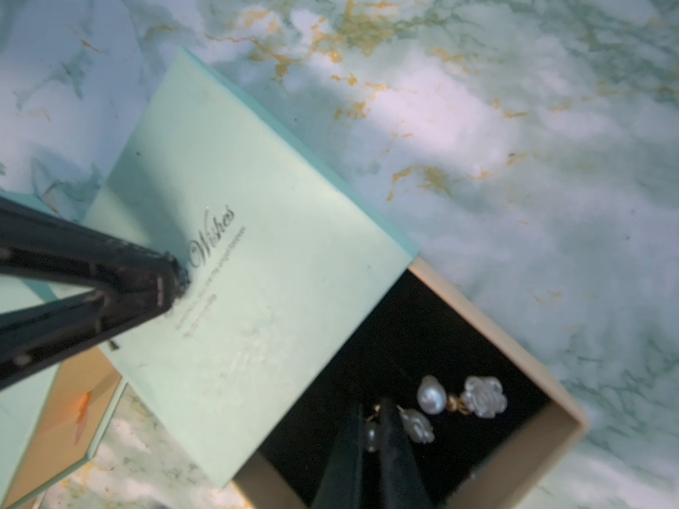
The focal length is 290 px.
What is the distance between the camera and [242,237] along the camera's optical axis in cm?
8.8

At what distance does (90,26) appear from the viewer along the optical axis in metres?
0.144

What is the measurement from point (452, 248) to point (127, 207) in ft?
0.361

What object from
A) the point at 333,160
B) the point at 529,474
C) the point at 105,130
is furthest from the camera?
the point at 105,130

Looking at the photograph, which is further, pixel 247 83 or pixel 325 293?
pixel 247 83

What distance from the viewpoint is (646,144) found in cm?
8.7

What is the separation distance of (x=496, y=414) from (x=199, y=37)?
0.173 m

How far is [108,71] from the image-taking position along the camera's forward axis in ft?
0.465

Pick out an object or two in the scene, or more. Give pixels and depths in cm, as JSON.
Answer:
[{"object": "mint-green drawer-style jewelry box", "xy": [250, 232], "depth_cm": 8.7}]

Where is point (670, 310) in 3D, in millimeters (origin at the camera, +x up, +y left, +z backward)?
(-17, -106, -87)

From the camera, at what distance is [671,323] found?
3.41 inches

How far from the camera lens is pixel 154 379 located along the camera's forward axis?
0.326 ft

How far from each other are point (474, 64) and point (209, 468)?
15.2 centimetres

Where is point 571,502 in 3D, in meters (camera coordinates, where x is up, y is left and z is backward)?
(-0.080, -0.080, -0.097)

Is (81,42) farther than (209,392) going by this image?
Yes

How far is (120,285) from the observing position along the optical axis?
8.4 centimetres

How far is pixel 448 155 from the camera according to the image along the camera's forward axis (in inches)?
4.07
